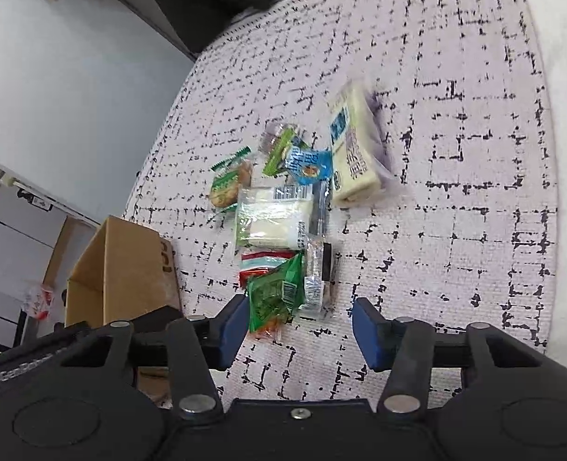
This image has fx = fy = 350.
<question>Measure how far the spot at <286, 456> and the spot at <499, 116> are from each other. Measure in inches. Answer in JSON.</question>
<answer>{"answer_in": 10.3}</answer>
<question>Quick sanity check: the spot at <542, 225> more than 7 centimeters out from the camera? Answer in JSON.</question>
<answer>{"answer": true}</answer>
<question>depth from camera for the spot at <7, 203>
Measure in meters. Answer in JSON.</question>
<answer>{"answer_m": 1.941}</answer>
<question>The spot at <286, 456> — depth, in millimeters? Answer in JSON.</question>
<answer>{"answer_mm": 46}</answer>
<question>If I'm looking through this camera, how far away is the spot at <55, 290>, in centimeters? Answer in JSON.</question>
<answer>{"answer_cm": 210.2}</answer>
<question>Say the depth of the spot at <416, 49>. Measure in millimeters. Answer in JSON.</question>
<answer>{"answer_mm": 286}</answer>
